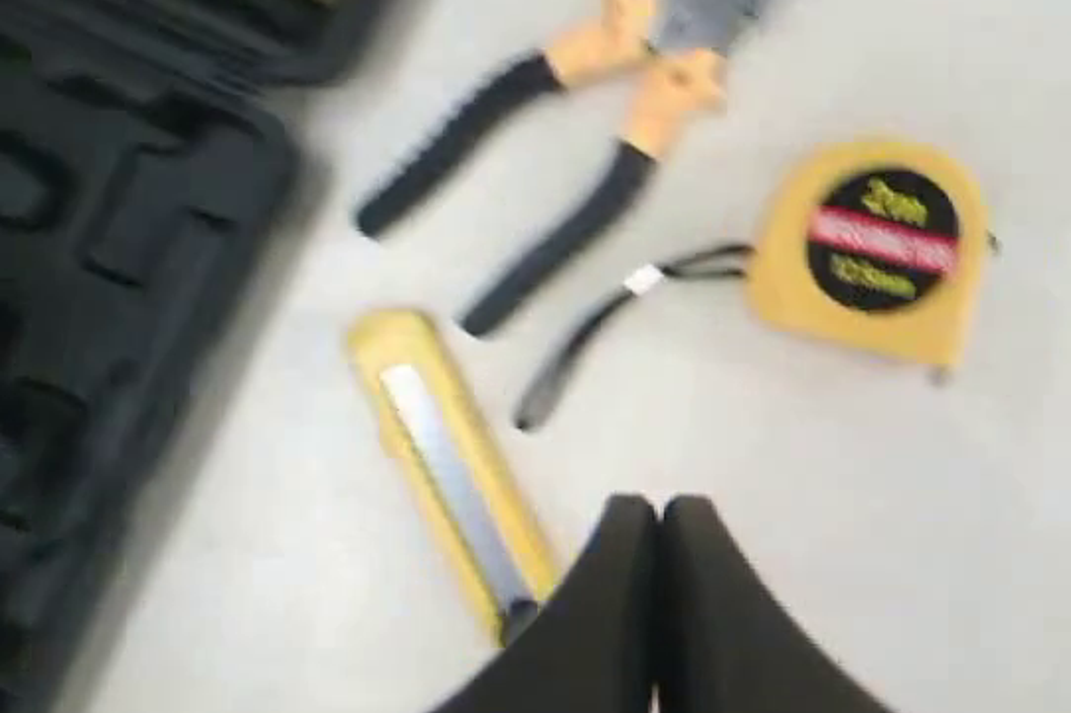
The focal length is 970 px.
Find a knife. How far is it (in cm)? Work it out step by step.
Location: (451, 463)
Edge pixels: (413, 491), (496, 448)
Span in the image = √((496 − 413)² + (491 − 448)²) = 93 px
True span ≈ 2.5 cm
Depth = focal length × true span / span in the image = 970 × 2.5 / 93 = 26.1 cm
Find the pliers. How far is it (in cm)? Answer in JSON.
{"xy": [670, 95], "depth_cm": 25.7}
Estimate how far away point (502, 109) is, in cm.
26.4
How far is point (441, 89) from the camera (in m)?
0.273
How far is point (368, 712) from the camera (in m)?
0.271
